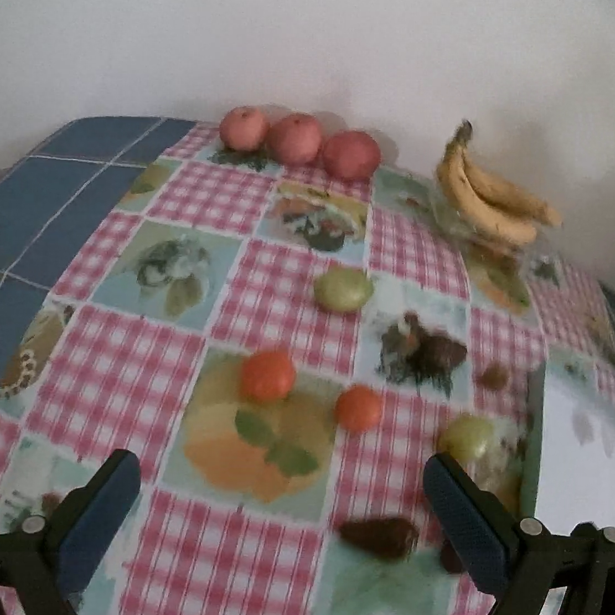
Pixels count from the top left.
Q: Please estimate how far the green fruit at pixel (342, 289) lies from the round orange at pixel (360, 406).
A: 10.2 cm
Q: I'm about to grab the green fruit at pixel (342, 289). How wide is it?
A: 5.2 cm
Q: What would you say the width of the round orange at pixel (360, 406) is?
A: 3.5 cm
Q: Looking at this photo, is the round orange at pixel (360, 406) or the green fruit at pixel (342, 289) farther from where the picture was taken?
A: The green fruit
